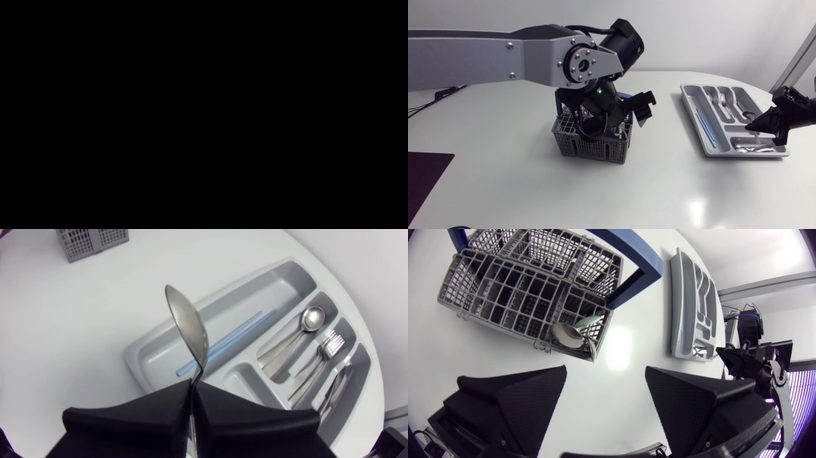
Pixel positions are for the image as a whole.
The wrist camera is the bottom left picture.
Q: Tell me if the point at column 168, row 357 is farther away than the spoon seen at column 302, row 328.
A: No
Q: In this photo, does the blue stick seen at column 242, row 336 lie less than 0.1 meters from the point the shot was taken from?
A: No
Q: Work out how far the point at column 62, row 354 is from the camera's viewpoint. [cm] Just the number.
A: 21.1
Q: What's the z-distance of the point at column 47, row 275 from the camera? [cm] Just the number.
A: 25.5
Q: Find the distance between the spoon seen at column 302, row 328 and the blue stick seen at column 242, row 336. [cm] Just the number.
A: 12.8
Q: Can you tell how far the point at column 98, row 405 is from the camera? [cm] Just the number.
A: 19.8
